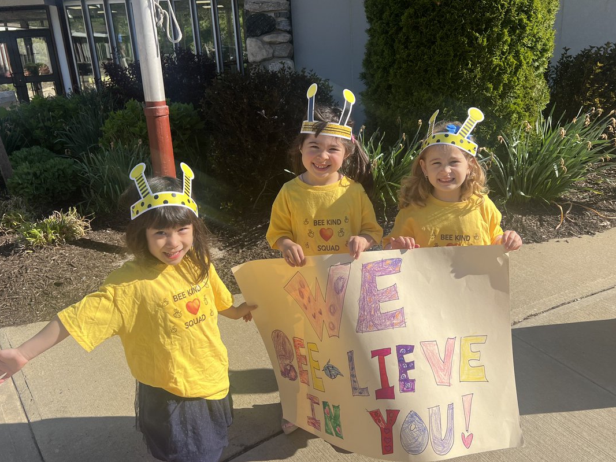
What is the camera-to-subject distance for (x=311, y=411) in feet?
6.96

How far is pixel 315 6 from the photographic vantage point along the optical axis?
7.19 meters

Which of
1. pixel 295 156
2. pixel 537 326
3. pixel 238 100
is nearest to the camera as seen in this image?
pixel 295 156

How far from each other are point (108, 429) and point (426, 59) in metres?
4.00

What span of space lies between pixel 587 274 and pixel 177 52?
6.58 m

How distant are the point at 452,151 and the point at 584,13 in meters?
6.78

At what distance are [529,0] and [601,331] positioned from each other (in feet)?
10.1

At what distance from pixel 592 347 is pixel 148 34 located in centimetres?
347

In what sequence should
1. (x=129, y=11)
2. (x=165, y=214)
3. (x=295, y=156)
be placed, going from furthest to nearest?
(x=129, y=11)
(x=295, y=156)
(x=165, y=214)

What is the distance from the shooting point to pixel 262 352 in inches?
118

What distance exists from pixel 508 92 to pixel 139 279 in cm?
418

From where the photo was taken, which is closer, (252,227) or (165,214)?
(165,214)

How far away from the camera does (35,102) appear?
6983mm

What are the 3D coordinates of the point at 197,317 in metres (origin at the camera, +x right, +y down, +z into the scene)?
(-0.40, 0.31, 1.85)

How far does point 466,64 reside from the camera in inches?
183

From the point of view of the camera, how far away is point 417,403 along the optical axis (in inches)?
73.9

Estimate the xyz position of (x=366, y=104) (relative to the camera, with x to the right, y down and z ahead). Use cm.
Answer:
(63, -136, 550)

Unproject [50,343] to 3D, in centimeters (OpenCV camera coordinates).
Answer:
(-81, 35, 160)

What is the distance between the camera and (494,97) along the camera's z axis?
4742 mm

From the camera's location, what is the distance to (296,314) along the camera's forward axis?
82.4 inches

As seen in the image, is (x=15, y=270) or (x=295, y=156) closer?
(x=295, y=156)

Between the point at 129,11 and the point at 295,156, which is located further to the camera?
the point at 129,11

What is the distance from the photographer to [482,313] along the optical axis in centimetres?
201
